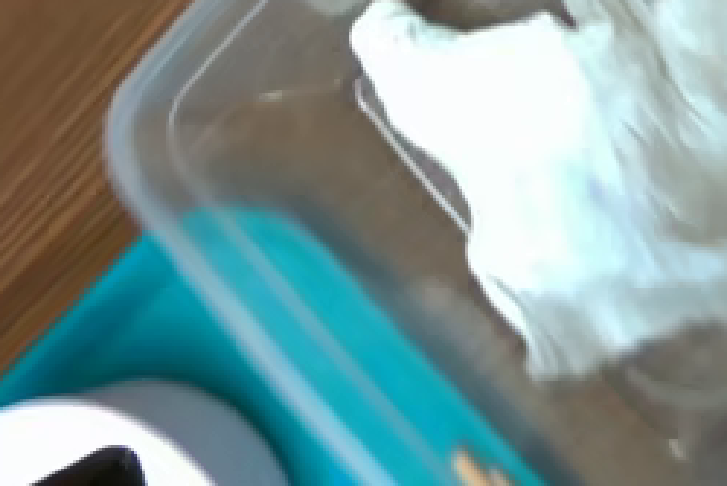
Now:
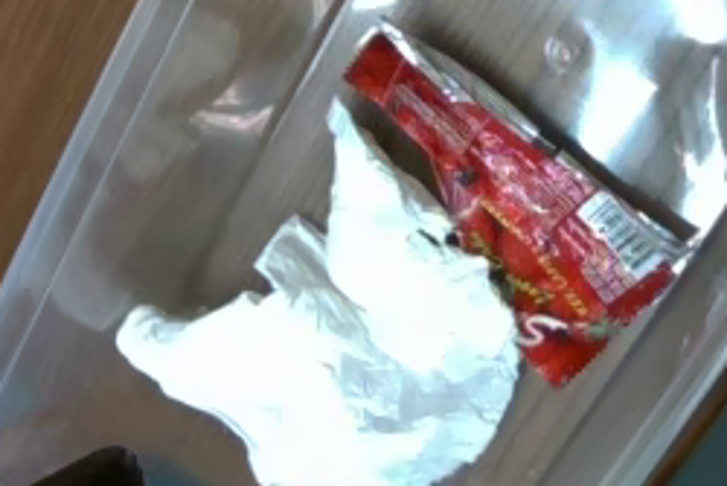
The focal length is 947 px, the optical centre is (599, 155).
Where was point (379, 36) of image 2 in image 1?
out of view
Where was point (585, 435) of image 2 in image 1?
out of view
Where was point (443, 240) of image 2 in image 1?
out of view
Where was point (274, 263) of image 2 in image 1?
out of view
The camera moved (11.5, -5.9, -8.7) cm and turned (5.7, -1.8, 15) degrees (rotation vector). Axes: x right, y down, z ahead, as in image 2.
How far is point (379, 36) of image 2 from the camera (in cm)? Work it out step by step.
Match in image 1: out of view, so can't triangulate
Depth by eye ≈ 31.6 cm
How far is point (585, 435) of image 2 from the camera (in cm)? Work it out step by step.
Match in image 1: out of view, so can't triangulate
Depth by eye ≈ 35.8 cm
